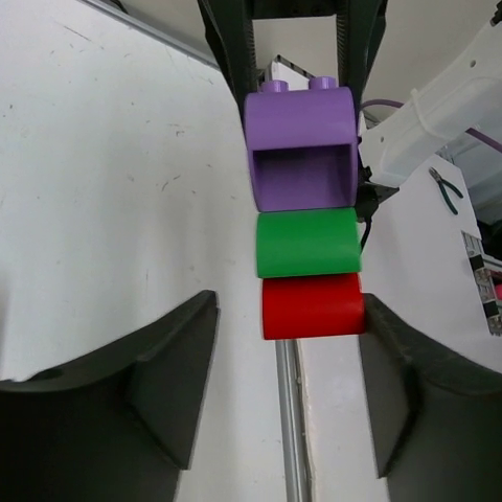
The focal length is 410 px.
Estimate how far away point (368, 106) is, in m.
0.852
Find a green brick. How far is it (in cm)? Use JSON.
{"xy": [299, 243], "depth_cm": 12.3}
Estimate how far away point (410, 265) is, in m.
0.737
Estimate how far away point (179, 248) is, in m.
0.456
